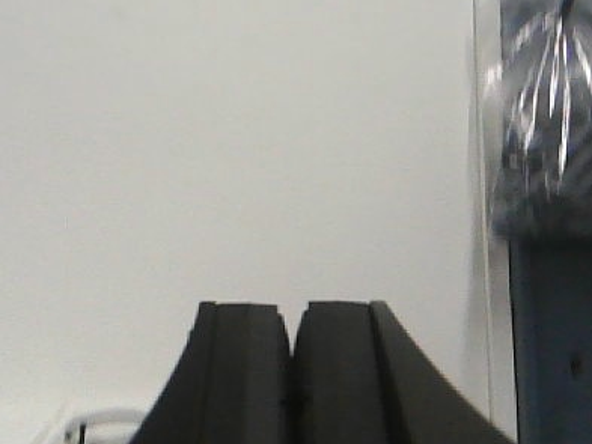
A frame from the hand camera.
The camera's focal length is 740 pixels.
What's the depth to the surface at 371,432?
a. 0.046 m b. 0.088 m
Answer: b. 0.088 m
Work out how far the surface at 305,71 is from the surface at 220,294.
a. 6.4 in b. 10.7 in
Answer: b. 10.7 in
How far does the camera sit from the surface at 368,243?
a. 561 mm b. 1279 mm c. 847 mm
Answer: c. 847 mm
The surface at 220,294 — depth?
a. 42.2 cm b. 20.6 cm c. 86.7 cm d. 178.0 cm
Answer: c. 86.7 cm
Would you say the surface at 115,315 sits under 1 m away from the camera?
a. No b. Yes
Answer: b. Yes
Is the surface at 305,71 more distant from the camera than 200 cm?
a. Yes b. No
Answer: b. No
